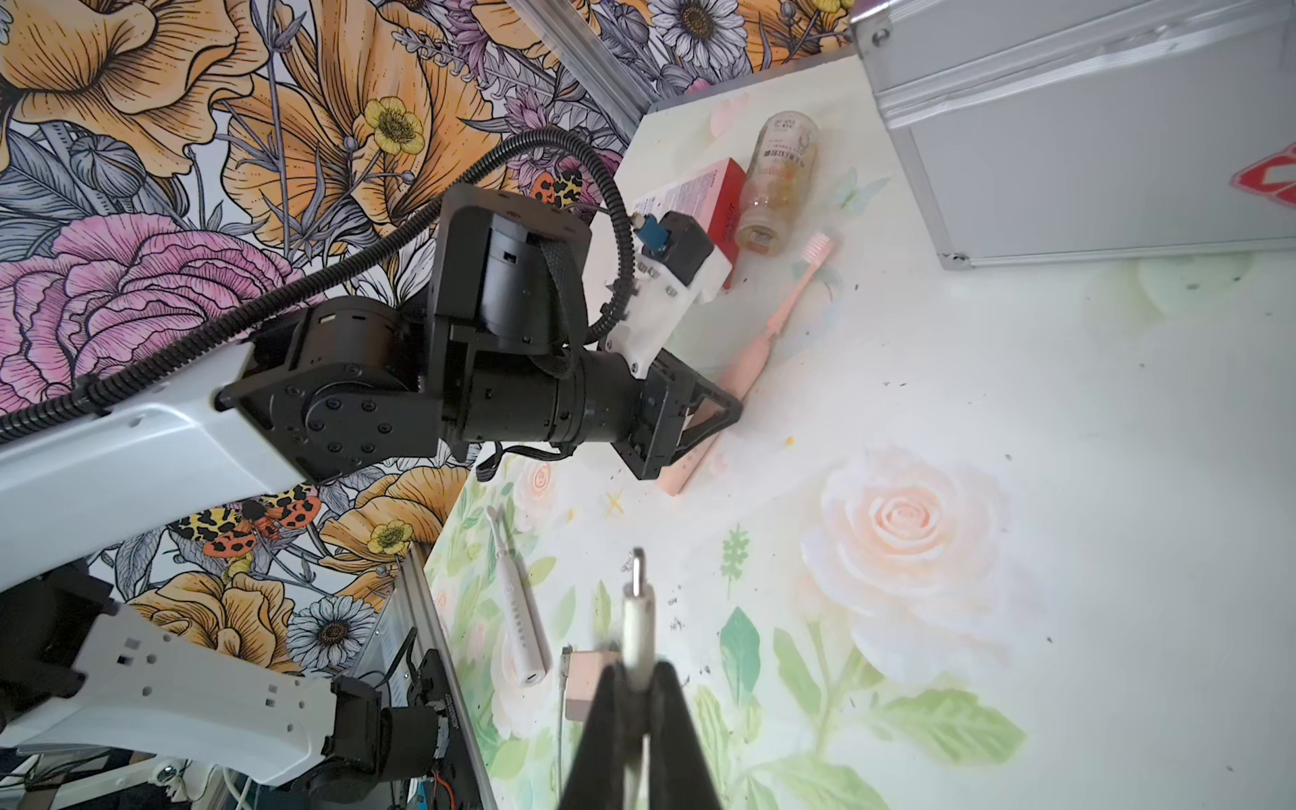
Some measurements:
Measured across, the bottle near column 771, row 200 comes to 5.3 centimeters.
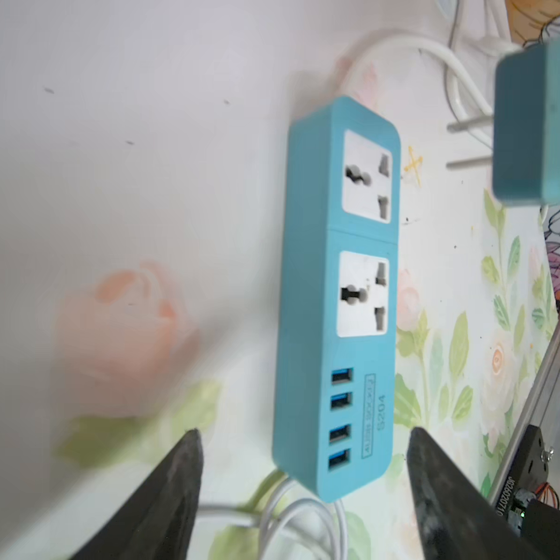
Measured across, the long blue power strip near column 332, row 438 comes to 5.7 centimeters.
